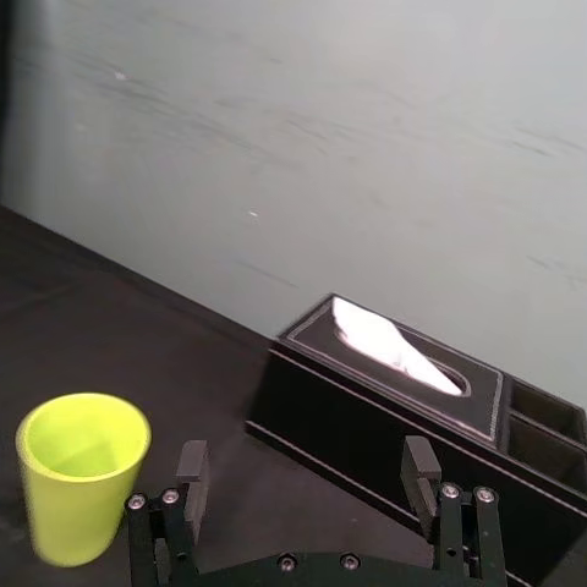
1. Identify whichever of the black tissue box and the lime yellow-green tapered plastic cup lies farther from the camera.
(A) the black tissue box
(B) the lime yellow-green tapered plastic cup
A
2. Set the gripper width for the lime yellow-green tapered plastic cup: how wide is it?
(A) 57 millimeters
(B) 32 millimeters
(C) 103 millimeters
A
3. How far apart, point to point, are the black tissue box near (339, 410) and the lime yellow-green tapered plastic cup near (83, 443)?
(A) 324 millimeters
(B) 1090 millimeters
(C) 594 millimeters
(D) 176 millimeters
D
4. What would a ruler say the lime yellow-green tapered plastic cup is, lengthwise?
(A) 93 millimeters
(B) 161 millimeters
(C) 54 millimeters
A
